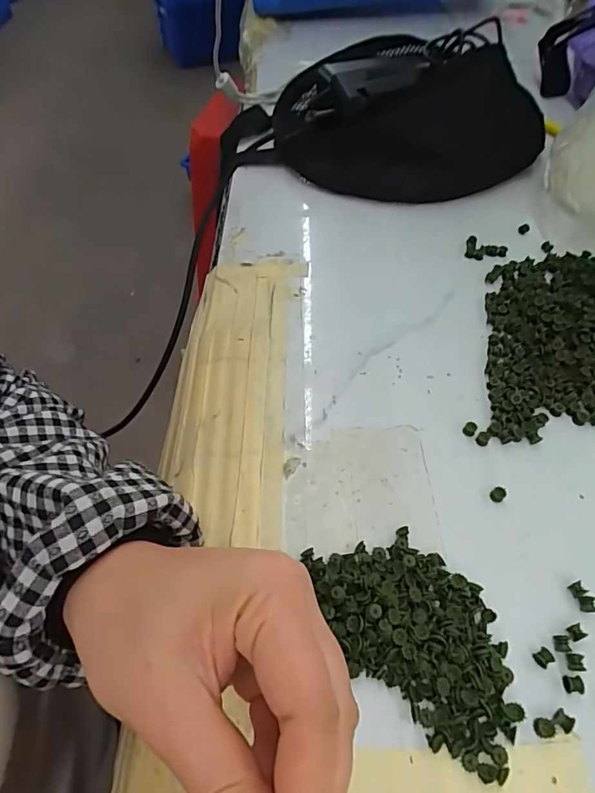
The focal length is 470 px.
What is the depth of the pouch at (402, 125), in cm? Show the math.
Opposite edges: (220, 161), (542, 111)
True span ≈ 30.1 cm
Span in pixels = √((542 − 220)² + (161 − 111)²) = 326 px
Distance = focal length × true span ÷ span in pixels = 470 × 30.1 ÷ 326 = 43.4 cm
